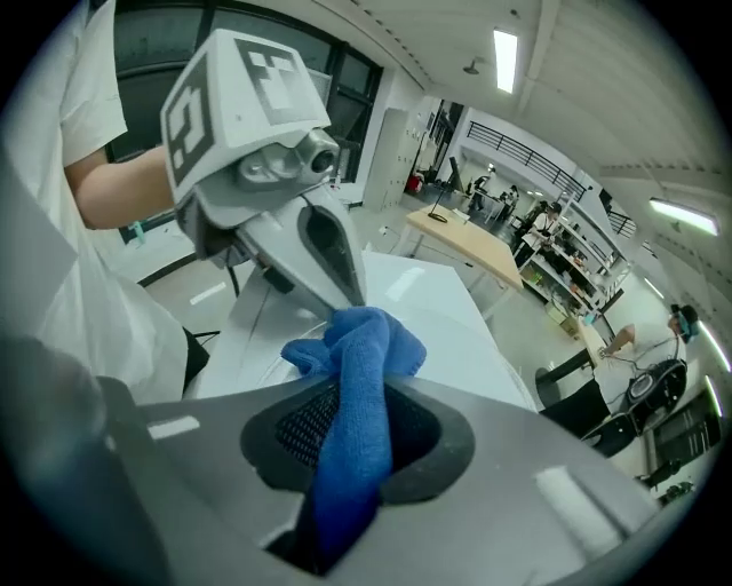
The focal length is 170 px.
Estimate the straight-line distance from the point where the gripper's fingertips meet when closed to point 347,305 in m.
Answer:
0.043

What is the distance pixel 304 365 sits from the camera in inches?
4.36

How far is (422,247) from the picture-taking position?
247.2cm

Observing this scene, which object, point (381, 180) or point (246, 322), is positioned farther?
point (381, 180)

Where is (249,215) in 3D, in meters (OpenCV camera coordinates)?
(-0.063, -0.039, 0.080)

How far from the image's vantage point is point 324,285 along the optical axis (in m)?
0.109

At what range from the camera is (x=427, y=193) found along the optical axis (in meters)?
4.200

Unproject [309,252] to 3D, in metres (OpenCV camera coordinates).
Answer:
(-0.035, -0.022, 0.104)

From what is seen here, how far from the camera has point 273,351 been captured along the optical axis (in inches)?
4.80

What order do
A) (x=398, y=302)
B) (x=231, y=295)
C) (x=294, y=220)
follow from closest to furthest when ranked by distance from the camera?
(x=294, y=220), (x=398, y=302), (x=231, y=295)

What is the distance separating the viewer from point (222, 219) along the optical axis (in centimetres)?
7.0

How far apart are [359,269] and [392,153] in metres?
3.080

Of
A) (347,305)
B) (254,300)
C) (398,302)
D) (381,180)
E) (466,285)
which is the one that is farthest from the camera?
(381,180)

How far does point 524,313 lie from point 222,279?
393.3cm

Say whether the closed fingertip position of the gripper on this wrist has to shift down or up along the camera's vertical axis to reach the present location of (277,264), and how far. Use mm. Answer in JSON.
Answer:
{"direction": "up", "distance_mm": 66}

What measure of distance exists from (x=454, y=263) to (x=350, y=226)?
2.646 metres

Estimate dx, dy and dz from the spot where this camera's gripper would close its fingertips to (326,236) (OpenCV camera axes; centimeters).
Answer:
(-2.3, -9.3, 2.4)

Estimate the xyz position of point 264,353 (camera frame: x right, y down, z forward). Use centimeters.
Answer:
(-7.8, 5.2, 11.9)

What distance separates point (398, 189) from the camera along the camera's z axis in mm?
3061

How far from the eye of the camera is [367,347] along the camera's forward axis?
0.094 m

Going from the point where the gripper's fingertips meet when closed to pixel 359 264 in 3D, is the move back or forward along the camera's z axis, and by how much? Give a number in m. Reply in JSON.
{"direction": "forward", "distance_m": 0.027}

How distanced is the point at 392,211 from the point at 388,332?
11.485 ft

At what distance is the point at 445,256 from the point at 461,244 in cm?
144.3

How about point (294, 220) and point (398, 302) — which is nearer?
point (294, 220)

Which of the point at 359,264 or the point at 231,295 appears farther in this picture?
the point at 231,295

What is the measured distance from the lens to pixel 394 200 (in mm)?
3210

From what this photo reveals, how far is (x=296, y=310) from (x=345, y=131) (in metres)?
3.400
